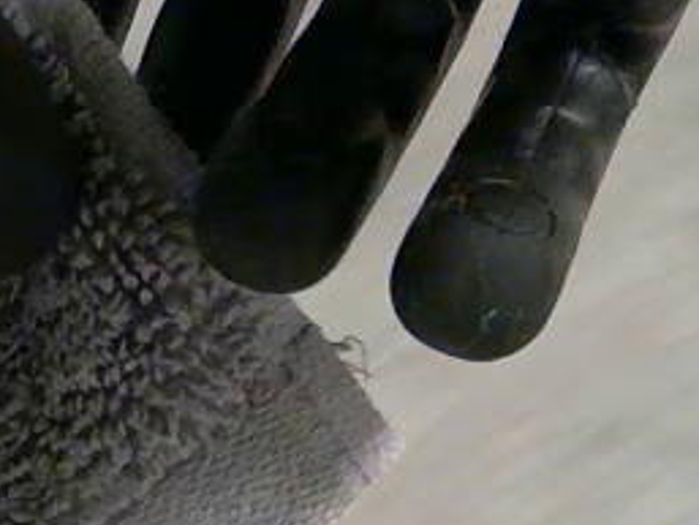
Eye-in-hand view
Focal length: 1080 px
true distance the spot at pixel x=689, y=417 to the spot at pixel x=441, y=382: 118 mm
the spot at pixel x=656, y=224 range from camera: 557 mm
measured depth of the spot at pixel x=618, y=482: 557 mm
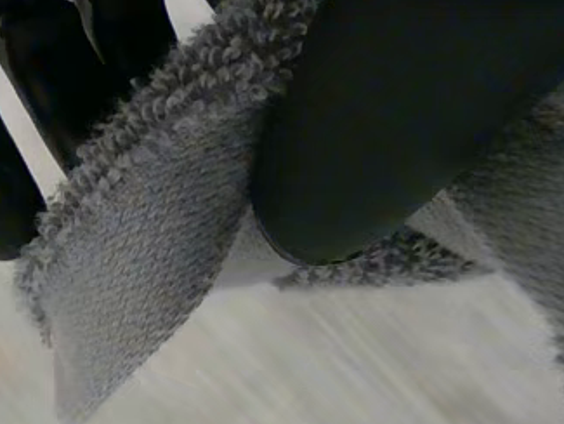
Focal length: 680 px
true distance the spot at pixel x=35, y=23 to the spot at pixel x=35, y=391: 472 mm
the spot at pixel x=198, y=383 range from camera: 566 mm
measured depth of the spot at pixel x=283, y=383: 583 mm
